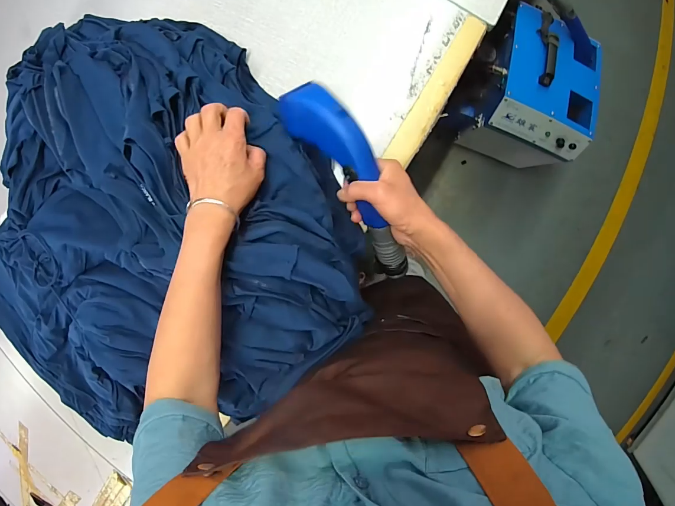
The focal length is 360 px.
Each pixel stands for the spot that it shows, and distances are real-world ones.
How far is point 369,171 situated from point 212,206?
177 millimetres

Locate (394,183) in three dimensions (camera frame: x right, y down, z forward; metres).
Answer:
(0.064, -0.076, 0.395)

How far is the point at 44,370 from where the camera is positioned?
21.69 inches

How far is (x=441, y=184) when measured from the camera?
4.066 feet

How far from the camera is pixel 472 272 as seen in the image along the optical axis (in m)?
0.380

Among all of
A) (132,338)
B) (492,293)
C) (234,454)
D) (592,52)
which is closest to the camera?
(234,454)

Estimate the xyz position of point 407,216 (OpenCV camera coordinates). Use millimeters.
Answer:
(76, -38, 391)

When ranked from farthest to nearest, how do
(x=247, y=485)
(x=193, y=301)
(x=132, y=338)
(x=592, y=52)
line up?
(x=592, y=52) > (x=132, y=338) > (x=193, y=301) > (x=247, y=485)

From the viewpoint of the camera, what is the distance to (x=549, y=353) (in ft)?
1.158

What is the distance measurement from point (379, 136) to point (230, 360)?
14.09 inches

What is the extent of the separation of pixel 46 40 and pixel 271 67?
42.7 cm

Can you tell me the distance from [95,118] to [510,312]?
562 millimetres

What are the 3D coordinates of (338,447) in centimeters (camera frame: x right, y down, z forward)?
(0.5, 14.9, 25.0)

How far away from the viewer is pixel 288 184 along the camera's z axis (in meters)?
0.444

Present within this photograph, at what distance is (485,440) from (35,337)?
0.771 meters

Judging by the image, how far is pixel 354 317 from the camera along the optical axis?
0.490 metres

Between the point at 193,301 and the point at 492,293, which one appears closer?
the point at 193,301

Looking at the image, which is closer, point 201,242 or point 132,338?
point 201,242

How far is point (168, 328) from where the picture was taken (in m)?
0.337

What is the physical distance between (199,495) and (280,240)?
286mm

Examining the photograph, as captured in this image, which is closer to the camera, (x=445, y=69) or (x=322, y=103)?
(x=322, y=103)

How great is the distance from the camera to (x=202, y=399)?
33.5cm

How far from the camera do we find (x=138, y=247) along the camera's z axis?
42.0 cm
